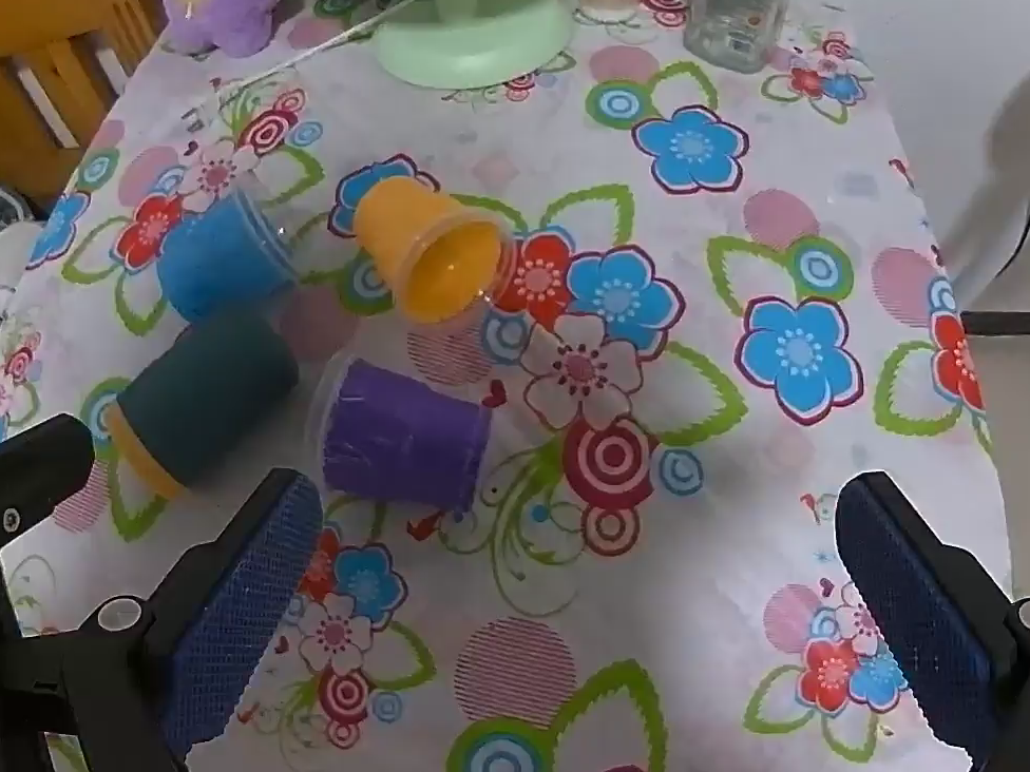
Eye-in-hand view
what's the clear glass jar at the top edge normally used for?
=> storing small items or food
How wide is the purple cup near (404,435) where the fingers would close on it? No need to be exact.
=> I'd say 3 inches.
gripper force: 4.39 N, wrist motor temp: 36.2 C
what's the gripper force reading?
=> 4.39 N
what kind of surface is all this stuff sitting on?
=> It's a table covered with a white cloth printed with colorful flowers.
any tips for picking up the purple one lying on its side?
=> Close the jaws gently around its sides so it doesn't get squashed or roll away.
